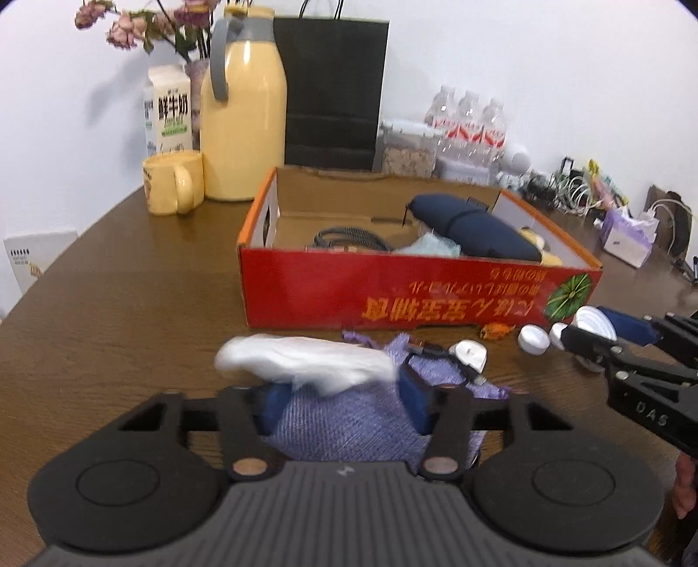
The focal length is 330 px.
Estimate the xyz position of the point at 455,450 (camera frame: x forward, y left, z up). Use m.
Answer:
(0.066, -0.025, -0.037)

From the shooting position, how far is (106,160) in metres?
0.60

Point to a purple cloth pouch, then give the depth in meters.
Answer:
(349, 419), 0.152 meters

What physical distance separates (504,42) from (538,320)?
694 mm

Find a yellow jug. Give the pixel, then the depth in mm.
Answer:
(244, 118), 403 mm

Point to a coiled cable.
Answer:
(349,238)

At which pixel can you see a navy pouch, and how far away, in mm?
(471, 229), 262 mm

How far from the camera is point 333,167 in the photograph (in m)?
0.59

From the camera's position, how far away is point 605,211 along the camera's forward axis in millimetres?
667

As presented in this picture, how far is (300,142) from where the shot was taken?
1.843 ft

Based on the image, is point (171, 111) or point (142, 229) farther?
point (171, 111)

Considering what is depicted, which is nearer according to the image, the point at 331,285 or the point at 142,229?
the point at 331,285

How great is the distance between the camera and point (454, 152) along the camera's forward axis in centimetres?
64.5

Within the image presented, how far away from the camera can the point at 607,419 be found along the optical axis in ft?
0.61

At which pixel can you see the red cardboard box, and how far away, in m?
[393,288], 0.228 m

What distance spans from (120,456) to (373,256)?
0.593 feet

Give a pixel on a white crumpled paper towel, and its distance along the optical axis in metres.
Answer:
[306,360], 0.149 metres

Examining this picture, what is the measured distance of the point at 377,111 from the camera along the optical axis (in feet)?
1.75

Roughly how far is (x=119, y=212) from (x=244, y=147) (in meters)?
0.23

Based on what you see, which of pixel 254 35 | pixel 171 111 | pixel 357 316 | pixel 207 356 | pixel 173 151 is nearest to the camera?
pixel 207 356

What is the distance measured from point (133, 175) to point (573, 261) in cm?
88.4

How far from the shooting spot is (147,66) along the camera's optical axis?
498 mm

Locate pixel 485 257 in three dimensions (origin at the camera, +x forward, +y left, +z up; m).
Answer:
(0.243, -0.111, 0.027)
